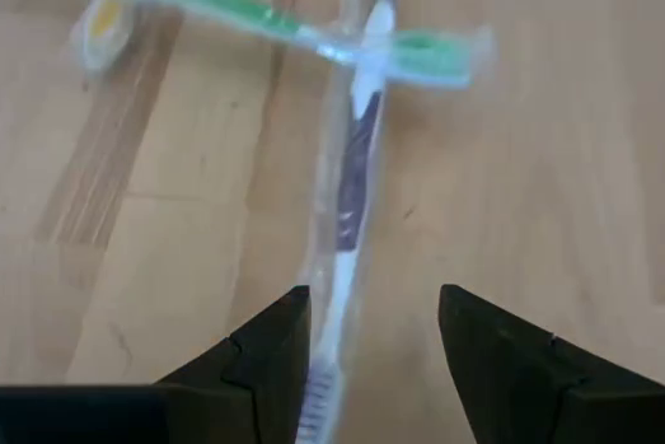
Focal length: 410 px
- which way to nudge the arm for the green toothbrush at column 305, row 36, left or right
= left
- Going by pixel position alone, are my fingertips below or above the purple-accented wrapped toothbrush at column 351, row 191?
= below
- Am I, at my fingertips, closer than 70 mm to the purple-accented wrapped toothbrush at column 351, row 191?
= yes
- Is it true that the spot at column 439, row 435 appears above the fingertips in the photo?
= no
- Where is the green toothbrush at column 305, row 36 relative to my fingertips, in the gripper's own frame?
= left 22 mm, then up 70 mm, then forward 70 mm
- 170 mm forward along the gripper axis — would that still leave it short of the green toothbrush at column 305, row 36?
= no
